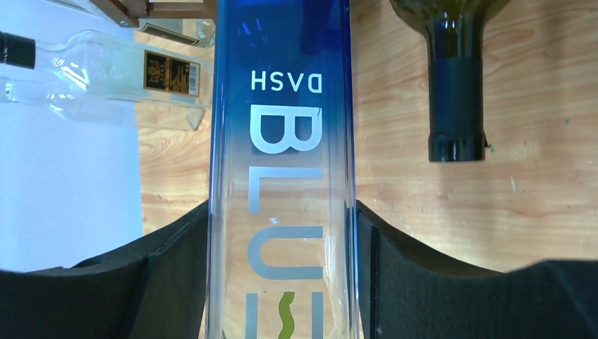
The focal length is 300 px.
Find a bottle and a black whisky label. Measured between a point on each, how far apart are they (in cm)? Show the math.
Bottle: at (449, 20), depth ≈ 16.2 cm
Black whisky label: at (171, 73), depth ≈ 37.4 cm
Gap across the image ≈ 24.0 cm
Depth gap = 37.4 - 16.2 = 21.2 cm
Distance = √(gap across the image² + depth gap²) = √(24.0² + 21.2²) = 32.0 cm
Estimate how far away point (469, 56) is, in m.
0.160
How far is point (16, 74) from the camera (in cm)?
33.6
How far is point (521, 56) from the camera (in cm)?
21.6
